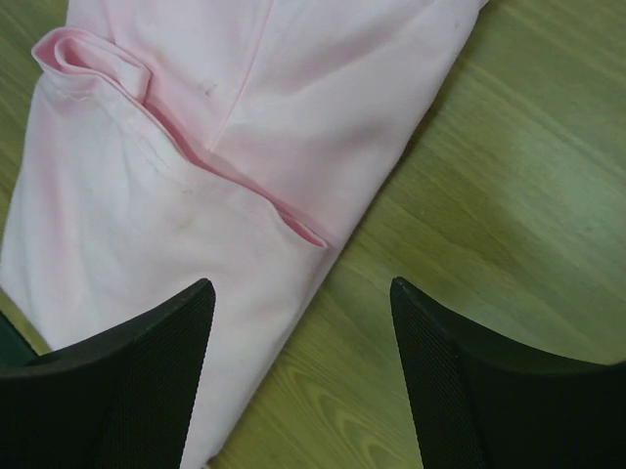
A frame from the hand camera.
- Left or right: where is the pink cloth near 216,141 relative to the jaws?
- Left, that's it.
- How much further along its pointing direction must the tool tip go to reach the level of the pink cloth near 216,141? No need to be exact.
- 0.10 meters or so.
